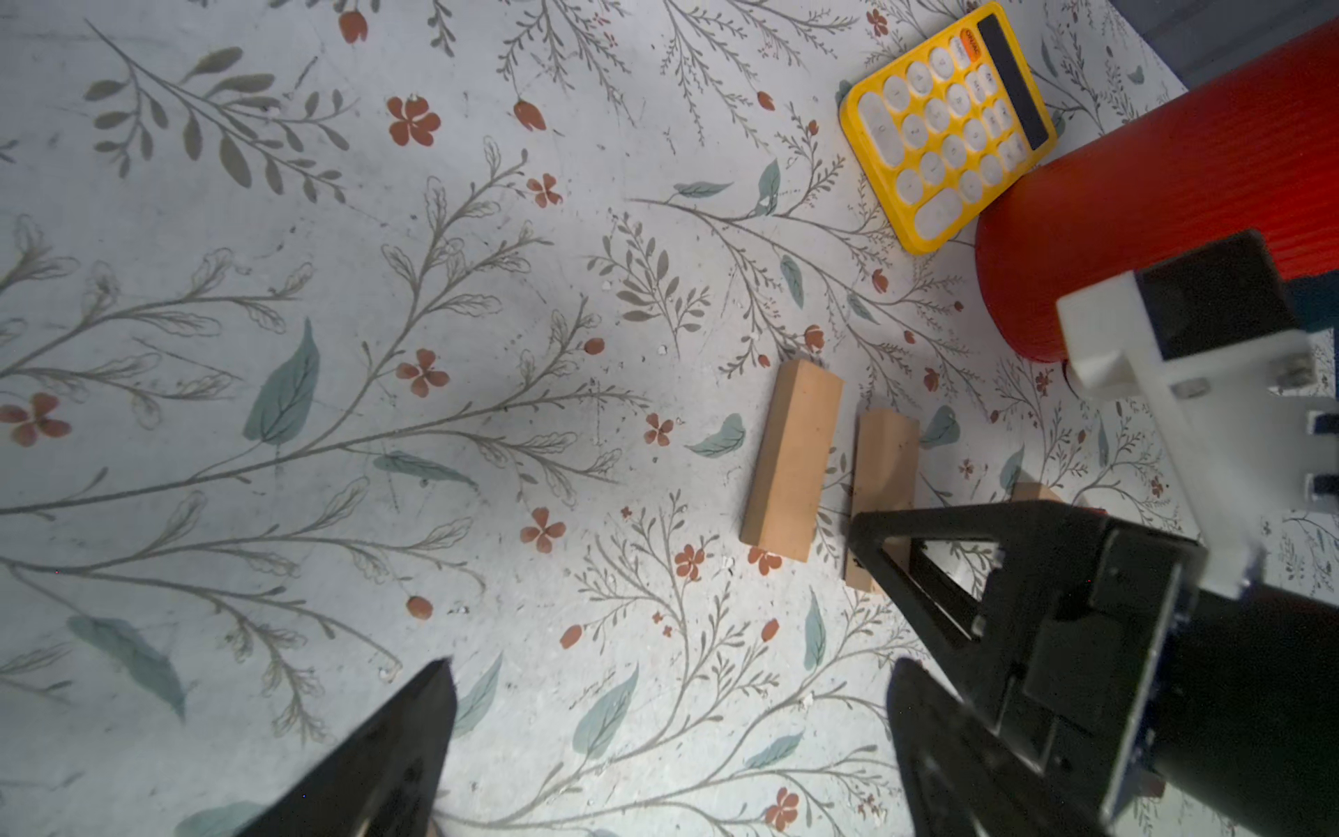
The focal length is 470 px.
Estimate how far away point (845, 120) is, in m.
0.232
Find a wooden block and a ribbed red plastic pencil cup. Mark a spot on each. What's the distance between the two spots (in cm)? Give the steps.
Wooden block: at (806, 396), depth: about 19.7 cm
Ribbed red plastic pencil cup: at (1224, 164), depth: about 18.3 cm
Difference in the image plane: about 18.0 cm
Depth difference = 19.7 - 18.3 = 1.4 cm
Straight-line distance = sqrt(difference in the image plane^2 + depth difference^2) = sqrt(18.0^2 + 1.4^2) = 18.1 cm
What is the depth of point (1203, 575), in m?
0.125
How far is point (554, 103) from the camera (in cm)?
17.8
